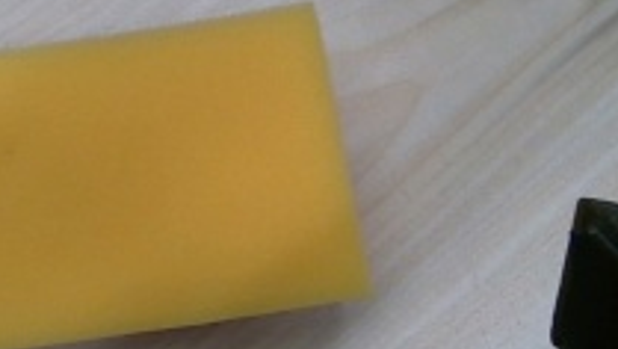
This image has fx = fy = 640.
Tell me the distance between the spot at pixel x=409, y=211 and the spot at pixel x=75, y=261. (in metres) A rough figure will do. ~0.09 m.
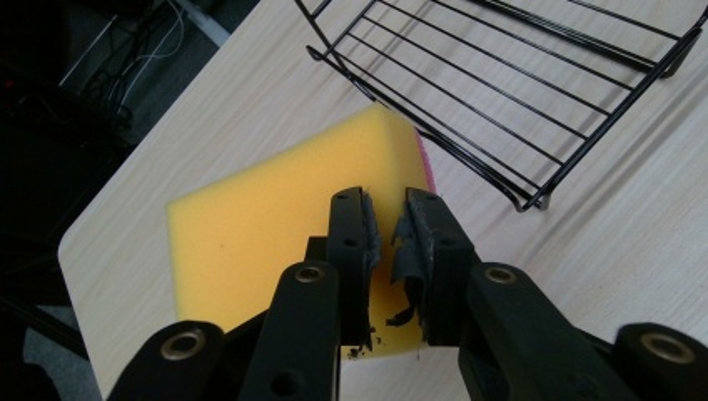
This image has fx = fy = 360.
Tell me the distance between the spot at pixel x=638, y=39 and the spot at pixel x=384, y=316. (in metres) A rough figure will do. ~0.25 m.
